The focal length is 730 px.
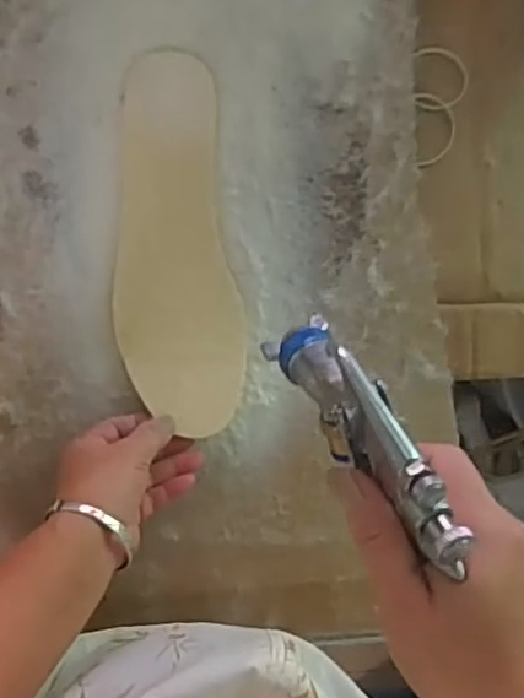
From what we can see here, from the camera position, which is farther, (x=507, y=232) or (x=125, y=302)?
(x=507, y=232)

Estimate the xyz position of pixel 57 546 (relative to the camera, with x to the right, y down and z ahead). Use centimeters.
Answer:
(-11.8, 11.4, 40.2)

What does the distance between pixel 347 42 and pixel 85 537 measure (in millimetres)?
405

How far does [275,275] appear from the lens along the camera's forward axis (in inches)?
22.40

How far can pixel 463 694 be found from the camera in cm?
27.2

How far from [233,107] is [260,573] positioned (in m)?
0.34

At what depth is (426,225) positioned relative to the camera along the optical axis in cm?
59.8

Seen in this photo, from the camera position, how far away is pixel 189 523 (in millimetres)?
542

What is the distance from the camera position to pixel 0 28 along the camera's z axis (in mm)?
546

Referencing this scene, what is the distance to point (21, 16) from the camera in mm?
549

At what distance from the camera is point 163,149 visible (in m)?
0.55

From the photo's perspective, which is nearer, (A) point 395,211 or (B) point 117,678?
(B) point 117,678

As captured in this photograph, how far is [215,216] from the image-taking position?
560mm

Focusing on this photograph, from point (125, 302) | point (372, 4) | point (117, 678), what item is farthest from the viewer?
point (372, 4)

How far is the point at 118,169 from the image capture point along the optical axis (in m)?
0.55

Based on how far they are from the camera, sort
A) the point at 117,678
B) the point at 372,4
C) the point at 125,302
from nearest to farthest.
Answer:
the point at 117,678 < the point at 125,302 < the point at 372,4

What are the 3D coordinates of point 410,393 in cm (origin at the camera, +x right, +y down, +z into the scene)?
(11.1, 3.7, 57.5)

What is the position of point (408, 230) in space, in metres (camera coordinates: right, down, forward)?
(0.106, -0.084, 0.586)

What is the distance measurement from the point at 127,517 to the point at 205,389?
13.2 cm

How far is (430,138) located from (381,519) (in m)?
0.40

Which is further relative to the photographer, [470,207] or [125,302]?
[470,207]

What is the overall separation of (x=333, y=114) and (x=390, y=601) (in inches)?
15.75

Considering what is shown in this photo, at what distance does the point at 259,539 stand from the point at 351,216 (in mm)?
250
